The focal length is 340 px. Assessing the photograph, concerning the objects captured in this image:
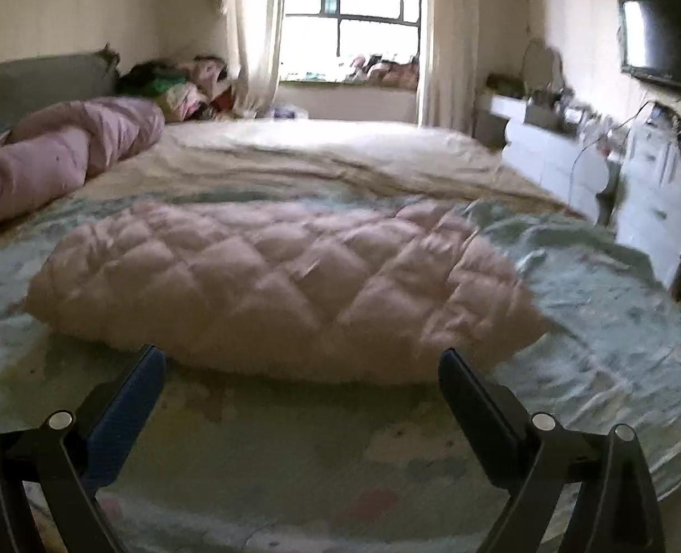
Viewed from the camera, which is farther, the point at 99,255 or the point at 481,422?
the point at 99,255

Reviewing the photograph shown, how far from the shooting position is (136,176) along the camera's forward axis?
887mm

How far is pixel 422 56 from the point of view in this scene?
238.5 cm

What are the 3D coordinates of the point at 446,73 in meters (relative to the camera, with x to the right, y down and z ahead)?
(0.952, -1.696, 2.402)

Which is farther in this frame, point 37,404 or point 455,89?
point 455,89

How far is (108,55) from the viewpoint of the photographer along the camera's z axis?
1.489m

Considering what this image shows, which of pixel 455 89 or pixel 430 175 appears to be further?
pixel 455 89

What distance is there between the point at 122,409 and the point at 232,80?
2.896m

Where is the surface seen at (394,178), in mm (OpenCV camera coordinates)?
(148, -259, 872)

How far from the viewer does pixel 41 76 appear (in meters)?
0.998

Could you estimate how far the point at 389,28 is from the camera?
110.11 inches

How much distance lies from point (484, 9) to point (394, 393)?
3301 millimetres

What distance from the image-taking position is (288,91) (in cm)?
263.1

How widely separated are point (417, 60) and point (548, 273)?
279.1cm

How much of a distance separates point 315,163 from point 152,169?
0.547 meters

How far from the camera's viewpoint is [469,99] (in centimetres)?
255.3

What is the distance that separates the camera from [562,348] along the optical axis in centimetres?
35.6
